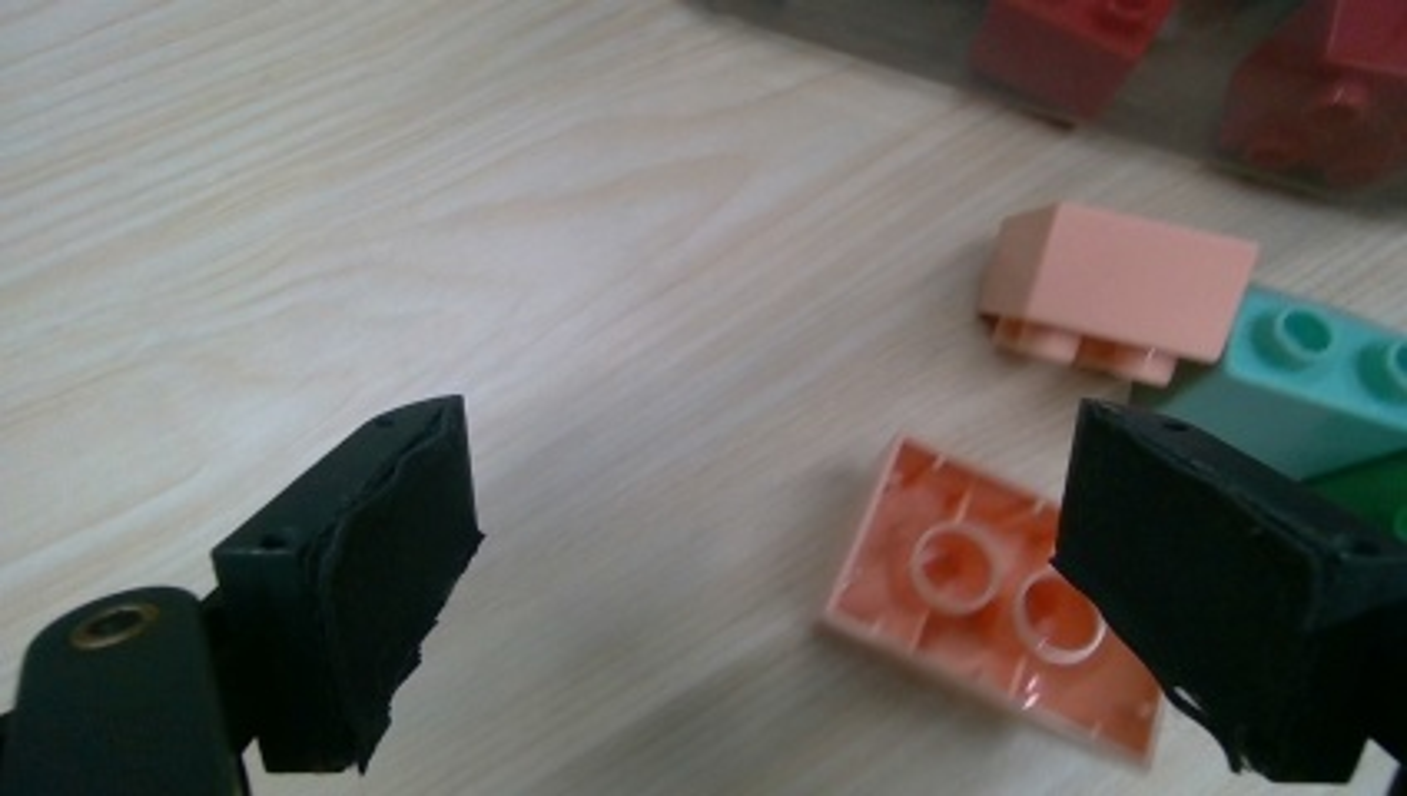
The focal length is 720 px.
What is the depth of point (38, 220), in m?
0.157
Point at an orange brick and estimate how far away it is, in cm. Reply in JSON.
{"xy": [977, 605], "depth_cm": 11.6}
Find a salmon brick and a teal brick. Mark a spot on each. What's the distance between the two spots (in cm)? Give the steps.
Salmon brick: at (1123, 280), depth ≈ 11.5 cm
Teal brick: at (1312, 379), depth ≈ 11.2 cm
Difference in the image plane ≈ 3.2 cm
Depth difference = 11.5 - 11.2 = 0.3 cm
Total distance = √(difference in the image plane² + depth difference²) = √(3.2² + 0.3²) = 3.2 cm
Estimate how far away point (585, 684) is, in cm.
12.3
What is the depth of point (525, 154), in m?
0.162
